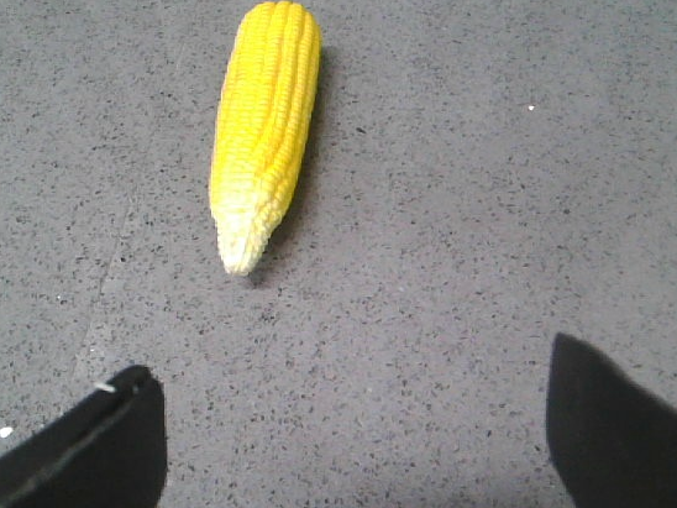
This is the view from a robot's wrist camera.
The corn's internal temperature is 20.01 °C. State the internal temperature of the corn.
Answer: The internal temperature of the corn is 20.01 °C.
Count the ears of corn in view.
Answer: One ear of corn.
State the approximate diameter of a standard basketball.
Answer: A standard basketball is about 24 centimetres in diameter.
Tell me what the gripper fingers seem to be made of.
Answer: They seem to be made of black plastic or rubber.
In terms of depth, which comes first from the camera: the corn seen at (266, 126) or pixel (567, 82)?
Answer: The corn seen at (266, 126) is closer.
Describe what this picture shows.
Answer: A yellow ear of corn lies on a dark grey speckled surface, with two black gripper fingers visible at the lower corners.
